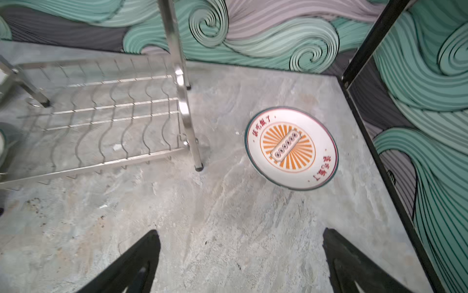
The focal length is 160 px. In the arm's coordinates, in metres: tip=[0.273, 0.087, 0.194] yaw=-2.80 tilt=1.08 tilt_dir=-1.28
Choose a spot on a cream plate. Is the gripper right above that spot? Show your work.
Cream plate: pixel (304, 164)
Going straight down, the gripper lands at: (227, 256)
Gap right in the image ≈ 0.155 m
Gap up in the image ≈ 0.151 m
Image right, in the arm's axes = (cos(yaw), sin(yaw)) = (cos(-2.80), sin(-2.80)) = (-0.942, -0.335)
Image up, in the arm's axes = (-sin(yaw), cos(yaw)) = (0.335, -0.942)
Move = gap right · image right + gap up · image up = 0.155 · (-0.942, -0.335) + 0.151 · (0.335, -0.942) = (-0.095, -0.194) m
New position = tip + move = (0.273, 0.087) + (-0.095, -0.194) = (0.178, -0.107) m
Distance to move = √((-0.095)² + (-0.194)²) = 0.216 m
Lined up (within 0.02 m)? 0.216 ≥ 0.02, so no
